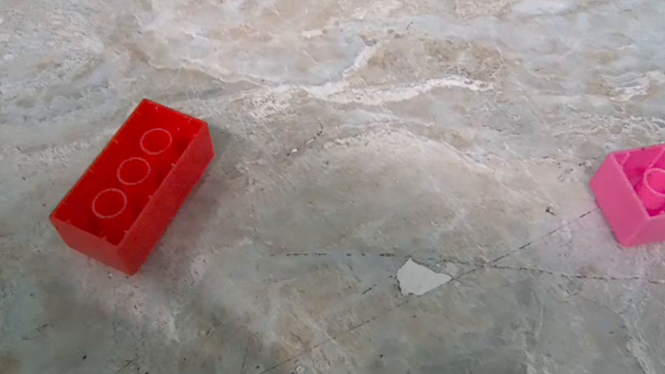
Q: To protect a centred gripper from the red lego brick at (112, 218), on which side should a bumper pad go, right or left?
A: left
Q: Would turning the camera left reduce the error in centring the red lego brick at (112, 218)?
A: yes
